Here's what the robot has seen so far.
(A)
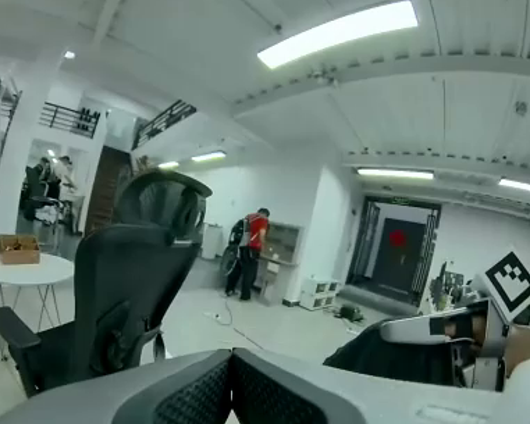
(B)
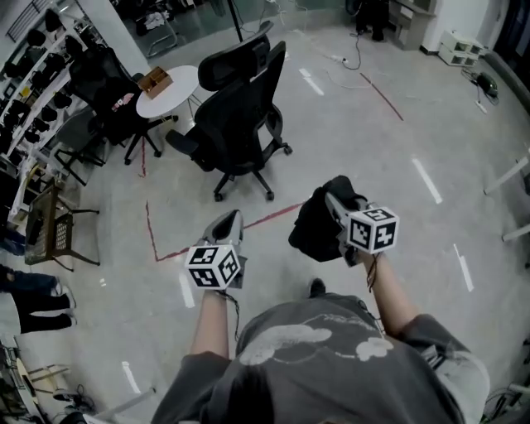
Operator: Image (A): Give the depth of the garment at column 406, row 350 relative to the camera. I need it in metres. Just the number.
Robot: 0.19
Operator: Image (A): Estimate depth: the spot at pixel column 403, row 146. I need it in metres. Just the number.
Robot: 3.12
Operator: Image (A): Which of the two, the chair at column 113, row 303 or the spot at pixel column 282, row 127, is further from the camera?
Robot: spot at pixel column 282, row 127
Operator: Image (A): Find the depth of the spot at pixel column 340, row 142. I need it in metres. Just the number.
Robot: 3.63
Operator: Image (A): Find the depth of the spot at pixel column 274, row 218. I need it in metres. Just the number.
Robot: 3.82
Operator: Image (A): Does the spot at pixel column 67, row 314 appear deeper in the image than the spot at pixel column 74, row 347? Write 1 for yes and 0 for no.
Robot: 1
